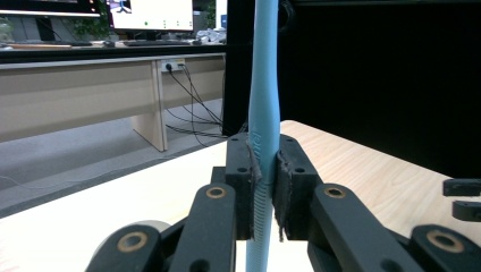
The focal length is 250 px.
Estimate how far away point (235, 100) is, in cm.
166.7
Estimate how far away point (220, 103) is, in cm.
205.9
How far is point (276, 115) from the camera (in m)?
0.088
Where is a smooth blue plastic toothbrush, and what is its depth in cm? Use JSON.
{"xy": [264, 119], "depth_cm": 8.7}
